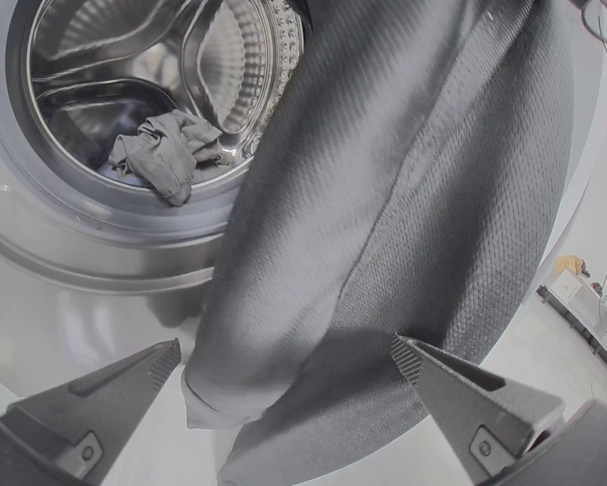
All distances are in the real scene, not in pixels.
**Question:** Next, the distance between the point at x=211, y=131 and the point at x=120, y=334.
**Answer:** About 29 cm apart.

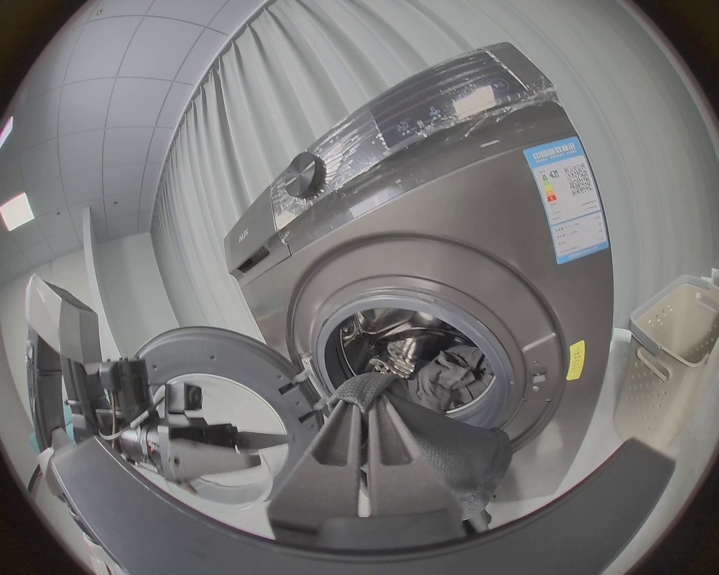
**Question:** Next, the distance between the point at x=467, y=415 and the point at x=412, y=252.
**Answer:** About 33 cm apart.

